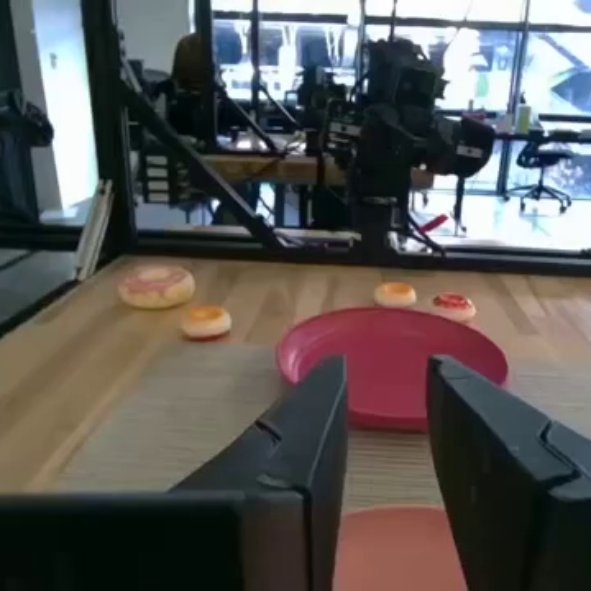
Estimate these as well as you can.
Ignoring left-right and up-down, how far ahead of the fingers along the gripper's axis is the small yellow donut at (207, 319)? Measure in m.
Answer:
0.391 m forward.
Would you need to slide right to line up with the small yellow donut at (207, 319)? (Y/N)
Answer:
N
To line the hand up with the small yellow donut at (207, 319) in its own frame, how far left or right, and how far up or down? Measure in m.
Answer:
0.148 m left, 0.152 m down.
